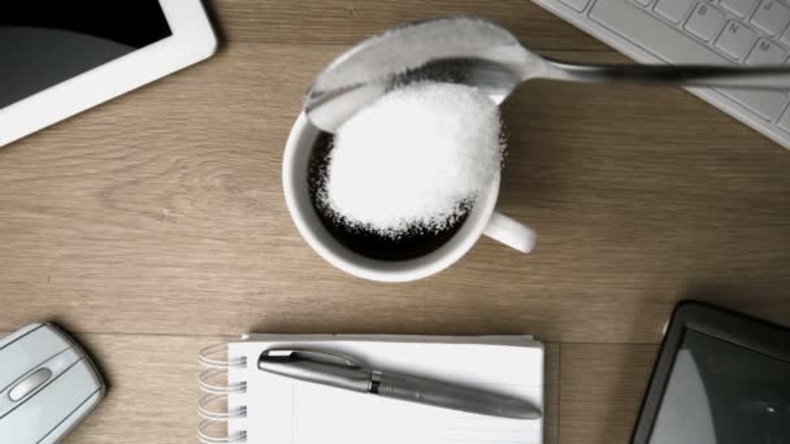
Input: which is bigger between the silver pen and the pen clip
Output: silver pen
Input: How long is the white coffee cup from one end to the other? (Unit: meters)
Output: 0.105
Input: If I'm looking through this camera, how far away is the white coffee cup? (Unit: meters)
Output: 0.371
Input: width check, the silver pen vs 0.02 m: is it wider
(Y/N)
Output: N
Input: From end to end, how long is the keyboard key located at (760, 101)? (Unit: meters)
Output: 0.030
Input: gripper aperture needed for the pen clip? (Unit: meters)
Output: 0.004
